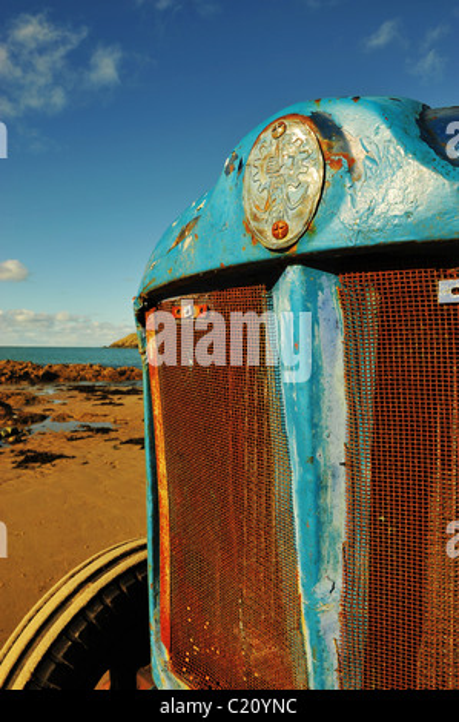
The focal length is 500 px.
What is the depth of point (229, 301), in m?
0.472
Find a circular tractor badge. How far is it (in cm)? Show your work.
Pixel: (283, 182)
Edges: (274, 248), (293, 115)
Span in the image = sqrt((293 - 274)^2 + (248 - 115)^2) = 134 px
Real span: about 10.4 cm
Depth = focal length * real span / span in the image = 500 * 10.4 / 134 = 38.8 cm
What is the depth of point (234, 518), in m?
0.491
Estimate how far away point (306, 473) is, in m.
0.402
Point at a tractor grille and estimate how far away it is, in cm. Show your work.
Pixel: (227, 510)
Edges: (212, 292), (240, 688)
Span in the image = sqrt((240 - 212)^2 + (688 - 292)^2) = 397 px
Real span: about 40.3 cm
Depth = focal length * real span / span in the image = 500 * 40.3 / 397 = 50.8 cm
